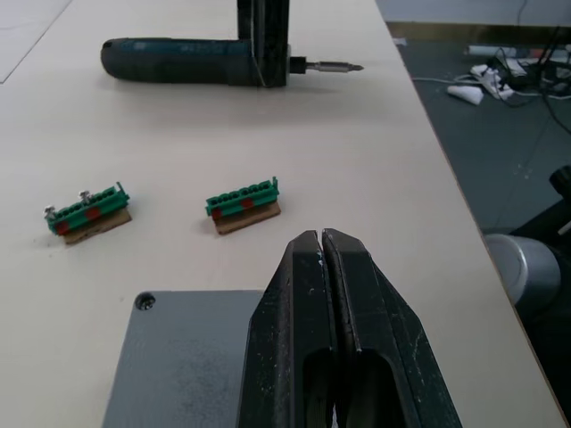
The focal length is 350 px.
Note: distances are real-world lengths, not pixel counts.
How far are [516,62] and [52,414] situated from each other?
1.846m

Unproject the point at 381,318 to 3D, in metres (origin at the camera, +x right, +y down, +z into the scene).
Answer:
(0.017, 0.019, 0.062)

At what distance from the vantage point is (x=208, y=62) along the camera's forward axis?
286 mm

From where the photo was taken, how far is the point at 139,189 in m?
0.235

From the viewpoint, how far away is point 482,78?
4.593 ft

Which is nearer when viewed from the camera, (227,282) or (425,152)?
(227,282)

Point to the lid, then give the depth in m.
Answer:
[178,357], 0.116 m

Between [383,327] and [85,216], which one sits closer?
[383,327]

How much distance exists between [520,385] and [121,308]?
195 millimetres

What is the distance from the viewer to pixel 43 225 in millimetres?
217

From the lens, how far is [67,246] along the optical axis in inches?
8.17

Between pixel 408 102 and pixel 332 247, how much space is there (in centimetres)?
25.7

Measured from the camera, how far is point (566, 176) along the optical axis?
1.303ft

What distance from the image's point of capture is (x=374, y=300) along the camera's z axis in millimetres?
65

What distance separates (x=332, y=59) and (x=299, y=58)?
0.065 metres

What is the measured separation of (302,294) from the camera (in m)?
0.065

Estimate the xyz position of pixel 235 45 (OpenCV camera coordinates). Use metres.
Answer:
(-0.040, -0.134, 0.280)

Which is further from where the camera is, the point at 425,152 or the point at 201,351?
the point at 425,152
